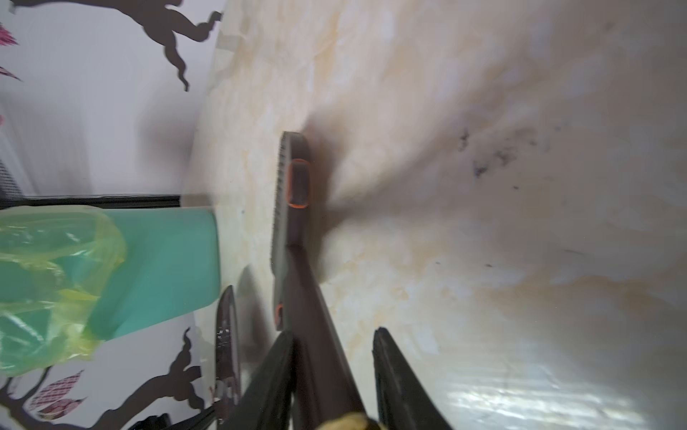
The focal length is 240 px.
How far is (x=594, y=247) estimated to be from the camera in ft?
0.276

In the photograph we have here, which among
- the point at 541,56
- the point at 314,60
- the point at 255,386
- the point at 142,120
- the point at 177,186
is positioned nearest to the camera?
the point at 255,386

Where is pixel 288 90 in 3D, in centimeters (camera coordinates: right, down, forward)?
(-4.4, -10.6, 24.1)

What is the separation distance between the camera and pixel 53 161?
587 millimetres

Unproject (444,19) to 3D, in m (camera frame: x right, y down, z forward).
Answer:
(0.056, -0.087, 0.121)

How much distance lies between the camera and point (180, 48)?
46.2 centimetres

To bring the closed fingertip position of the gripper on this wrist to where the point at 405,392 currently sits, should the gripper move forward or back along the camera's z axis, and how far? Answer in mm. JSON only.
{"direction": "back", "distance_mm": 29}

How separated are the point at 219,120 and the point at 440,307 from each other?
43.8 cm

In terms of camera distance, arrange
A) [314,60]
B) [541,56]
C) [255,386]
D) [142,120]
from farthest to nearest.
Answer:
1. [142,120]
2. [314,60]
3. [541,56]
4. [255,386]

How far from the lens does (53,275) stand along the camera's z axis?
12.31 inches

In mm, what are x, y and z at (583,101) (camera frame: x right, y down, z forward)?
(89, -34, 85)

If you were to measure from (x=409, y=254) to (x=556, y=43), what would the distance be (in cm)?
10.6

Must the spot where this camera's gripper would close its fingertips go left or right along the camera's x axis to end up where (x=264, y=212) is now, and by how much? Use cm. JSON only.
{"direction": "left", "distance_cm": 8.4}

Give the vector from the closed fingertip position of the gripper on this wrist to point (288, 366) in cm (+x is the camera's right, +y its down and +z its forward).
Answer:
(-1.4, 0.1, -1.3)

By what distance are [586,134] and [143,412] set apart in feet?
3.129

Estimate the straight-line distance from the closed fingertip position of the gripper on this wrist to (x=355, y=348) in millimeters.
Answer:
103

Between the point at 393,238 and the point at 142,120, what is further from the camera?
the point at 142,120

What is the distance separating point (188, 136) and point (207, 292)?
0.414 meters

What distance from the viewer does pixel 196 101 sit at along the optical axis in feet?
1.870

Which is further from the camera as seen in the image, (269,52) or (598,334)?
(269,52)

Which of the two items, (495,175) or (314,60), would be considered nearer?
(495,175)

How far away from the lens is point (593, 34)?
0.083 metres

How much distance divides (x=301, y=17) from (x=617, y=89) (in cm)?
22.3

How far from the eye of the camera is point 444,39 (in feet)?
0.396

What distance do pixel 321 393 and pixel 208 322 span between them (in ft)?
2.070

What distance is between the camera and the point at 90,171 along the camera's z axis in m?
0.650

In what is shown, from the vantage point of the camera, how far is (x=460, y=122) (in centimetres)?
11.7
